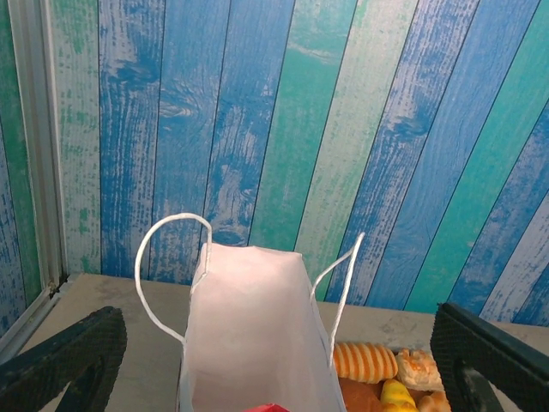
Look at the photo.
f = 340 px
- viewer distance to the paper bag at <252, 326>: 424 mm
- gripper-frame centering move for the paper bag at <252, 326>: left by 32 mm, down by 256 mm
